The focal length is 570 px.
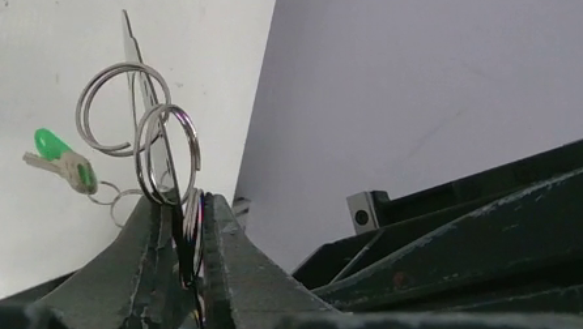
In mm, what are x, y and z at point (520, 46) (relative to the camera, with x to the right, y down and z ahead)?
(248, -131, 666)

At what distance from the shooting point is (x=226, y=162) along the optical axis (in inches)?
28.46

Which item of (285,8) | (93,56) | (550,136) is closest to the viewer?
(93,56)

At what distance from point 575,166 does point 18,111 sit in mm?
329

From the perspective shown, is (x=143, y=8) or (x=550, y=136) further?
(x=550, y=136)

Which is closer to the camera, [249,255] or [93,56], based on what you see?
[249,255]

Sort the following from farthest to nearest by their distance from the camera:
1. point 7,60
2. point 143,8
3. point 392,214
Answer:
point 143,8 → point 7,60 → point 392,214

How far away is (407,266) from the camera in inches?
7.03

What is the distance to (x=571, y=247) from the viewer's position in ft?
0.558

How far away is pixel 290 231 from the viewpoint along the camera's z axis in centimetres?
79.7

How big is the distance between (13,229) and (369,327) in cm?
41.3

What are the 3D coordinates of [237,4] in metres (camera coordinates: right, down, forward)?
(-0.065, -0.188, 0.658)

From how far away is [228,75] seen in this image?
2.219 ft

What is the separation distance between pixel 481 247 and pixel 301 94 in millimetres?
599

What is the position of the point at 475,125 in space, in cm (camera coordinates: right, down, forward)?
(20.6, -4.6, 69.4)

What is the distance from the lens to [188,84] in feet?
1.932

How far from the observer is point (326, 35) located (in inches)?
29.07

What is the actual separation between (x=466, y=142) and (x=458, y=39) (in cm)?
12.0

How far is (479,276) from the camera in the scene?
17.4cm

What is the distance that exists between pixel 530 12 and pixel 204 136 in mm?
381

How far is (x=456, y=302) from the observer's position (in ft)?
0.592

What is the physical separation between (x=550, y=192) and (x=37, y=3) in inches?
12.95

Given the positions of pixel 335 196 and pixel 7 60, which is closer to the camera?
pixel 7 60
